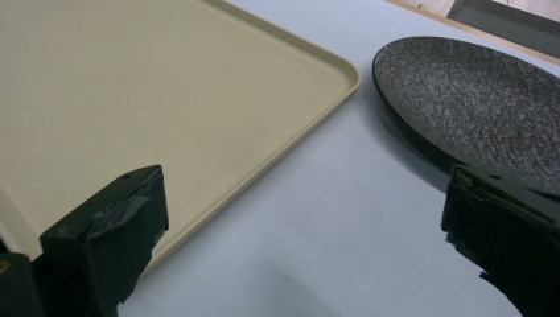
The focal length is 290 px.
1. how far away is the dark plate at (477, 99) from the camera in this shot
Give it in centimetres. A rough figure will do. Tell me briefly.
27 cm, roughly.
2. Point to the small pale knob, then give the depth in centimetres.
I can't see the small pale knob here.
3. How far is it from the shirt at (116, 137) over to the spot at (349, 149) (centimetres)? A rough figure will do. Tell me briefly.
I can't see the shirt here.
